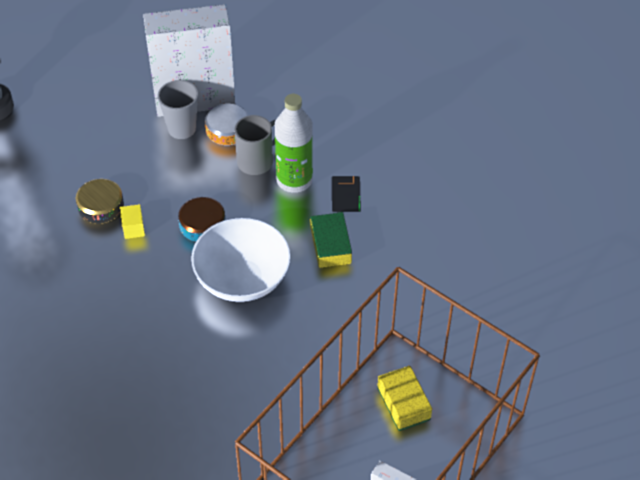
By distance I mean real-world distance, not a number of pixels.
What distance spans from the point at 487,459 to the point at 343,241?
47.5 cm

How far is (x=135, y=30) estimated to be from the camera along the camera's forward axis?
2.632 metres

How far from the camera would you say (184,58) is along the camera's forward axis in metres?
2.373

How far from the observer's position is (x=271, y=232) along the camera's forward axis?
7.376 ft

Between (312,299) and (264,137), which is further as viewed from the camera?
(264,137)

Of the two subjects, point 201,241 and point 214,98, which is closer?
point 201,241

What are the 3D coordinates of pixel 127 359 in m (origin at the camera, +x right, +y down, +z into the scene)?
(-0.326, 0.203, 2.145)

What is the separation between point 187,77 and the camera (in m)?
2.413

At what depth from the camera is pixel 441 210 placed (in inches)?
92.29

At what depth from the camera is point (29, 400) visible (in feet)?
6.876

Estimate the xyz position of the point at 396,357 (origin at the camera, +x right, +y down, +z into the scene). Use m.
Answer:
(0.130, 0.200, 2.149)

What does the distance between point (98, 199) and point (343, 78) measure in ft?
1.869

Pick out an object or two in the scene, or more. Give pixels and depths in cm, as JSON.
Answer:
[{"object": "bottle", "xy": [294, 146], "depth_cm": 226.6}, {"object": "sponge", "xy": [404, 398], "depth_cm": 205.9}]

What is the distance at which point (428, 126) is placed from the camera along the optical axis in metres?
2.472

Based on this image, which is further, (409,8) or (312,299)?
(409,8)

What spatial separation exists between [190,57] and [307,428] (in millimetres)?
755

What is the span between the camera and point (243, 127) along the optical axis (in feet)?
7.794

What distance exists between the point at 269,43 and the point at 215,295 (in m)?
0.638
